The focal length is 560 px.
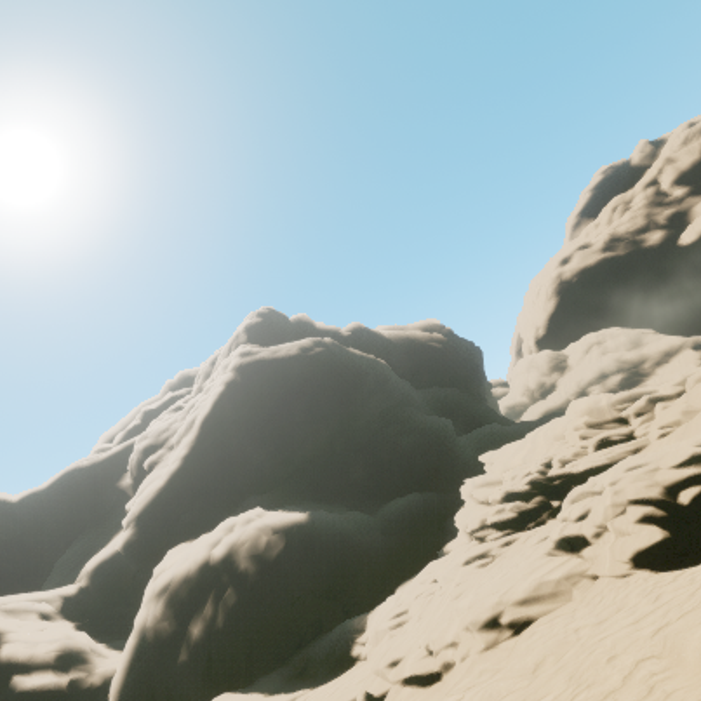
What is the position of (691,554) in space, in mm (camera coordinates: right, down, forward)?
(7150, 4334, 11613)

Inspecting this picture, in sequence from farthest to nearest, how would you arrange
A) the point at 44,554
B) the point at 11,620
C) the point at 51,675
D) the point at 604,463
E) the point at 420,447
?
the point at 44,554
the point at 420,447
the point at 11,620
the point at 51,675
the point at 604,463

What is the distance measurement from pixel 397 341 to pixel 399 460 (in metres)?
32.3

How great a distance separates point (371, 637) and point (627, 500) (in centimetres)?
1088

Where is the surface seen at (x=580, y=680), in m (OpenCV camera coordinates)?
(2.88, 4.19, 6.93)

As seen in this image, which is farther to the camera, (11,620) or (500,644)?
(11,620)

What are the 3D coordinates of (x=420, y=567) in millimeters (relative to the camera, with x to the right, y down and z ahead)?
(3514, 11193, 28101)

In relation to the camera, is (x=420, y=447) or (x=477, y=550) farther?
(x=420, y=447)

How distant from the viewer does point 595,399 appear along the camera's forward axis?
849 inches

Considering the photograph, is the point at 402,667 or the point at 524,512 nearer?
the point at 402,667

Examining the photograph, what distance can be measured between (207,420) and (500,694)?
3444 centimetres

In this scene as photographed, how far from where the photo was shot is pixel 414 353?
65428mm

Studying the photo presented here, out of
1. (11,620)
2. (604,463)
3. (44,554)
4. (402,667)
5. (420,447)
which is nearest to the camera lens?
(402,667)

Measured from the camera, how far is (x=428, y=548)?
3000 cm

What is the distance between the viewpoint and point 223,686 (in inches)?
858

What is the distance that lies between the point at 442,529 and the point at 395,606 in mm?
12186

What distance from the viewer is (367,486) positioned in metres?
37.7

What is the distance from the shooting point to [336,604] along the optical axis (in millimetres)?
24802

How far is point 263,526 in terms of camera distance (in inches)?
1052

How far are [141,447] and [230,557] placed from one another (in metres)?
23.4

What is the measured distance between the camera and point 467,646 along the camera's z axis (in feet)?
39.2

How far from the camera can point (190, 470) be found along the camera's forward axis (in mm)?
37878

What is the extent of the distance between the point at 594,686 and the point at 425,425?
34.6 m
